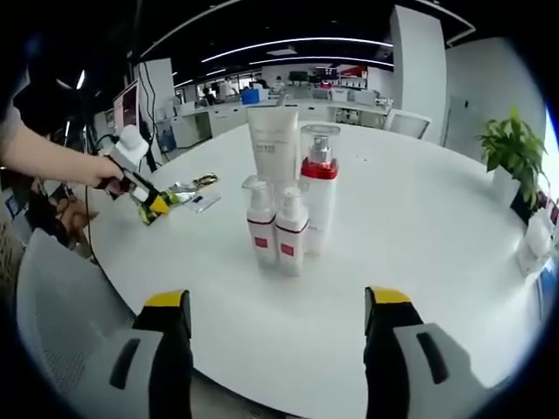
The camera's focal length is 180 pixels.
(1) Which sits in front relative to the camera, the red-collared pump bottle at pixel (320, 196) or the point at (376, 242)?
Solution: The red-collared pump bottle at pixel (320, 196).
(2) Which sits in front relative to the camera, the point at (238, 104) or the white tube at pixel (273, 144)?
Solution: The white tube at pixel (273, 144).
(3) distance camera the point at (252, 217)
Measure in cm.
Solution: 19.0 cm.
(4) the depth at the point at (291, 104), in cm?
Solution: 217.1 cm.
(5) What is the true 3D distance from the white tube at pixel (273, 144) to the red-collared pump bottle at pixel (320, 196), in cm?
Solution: 7.6 cm.
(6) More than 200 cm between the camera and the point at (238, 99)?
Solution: Yes.
